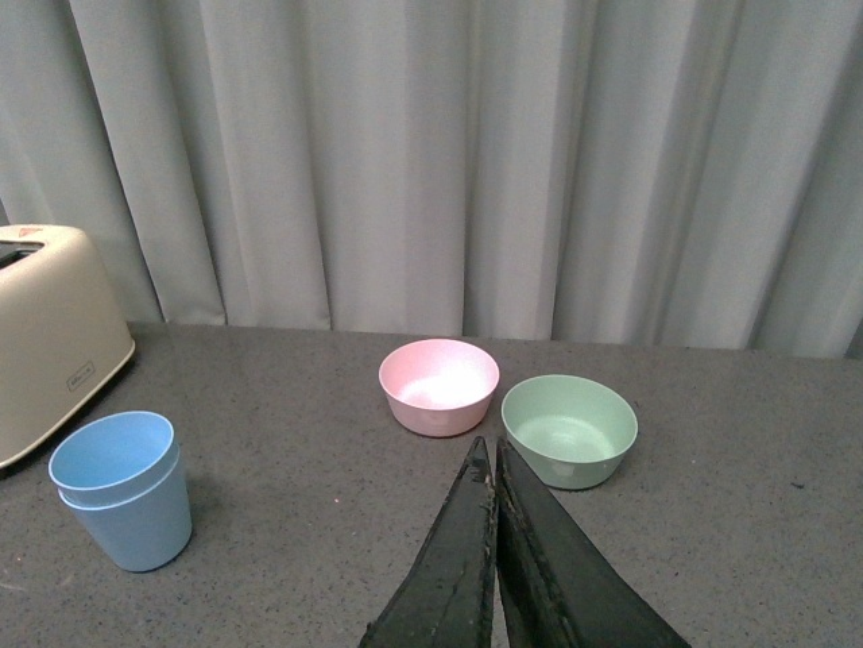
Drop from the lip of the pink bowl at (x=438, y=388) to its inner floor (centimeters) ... 4.4
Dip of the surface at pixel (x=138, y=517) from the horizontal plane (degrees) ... 83
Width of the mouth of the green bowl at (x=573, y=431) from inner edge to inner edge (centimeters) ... 11.4
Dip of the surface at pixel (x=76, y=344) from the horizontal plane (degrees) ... 87
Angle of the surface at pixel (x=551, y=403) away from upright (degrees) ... 16
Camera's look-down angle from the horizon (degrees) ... 30
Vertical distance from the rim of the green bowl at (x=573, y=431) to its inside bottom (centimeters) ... 4.6
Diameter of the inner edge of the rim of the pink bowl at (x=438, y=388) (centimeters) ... 11.4
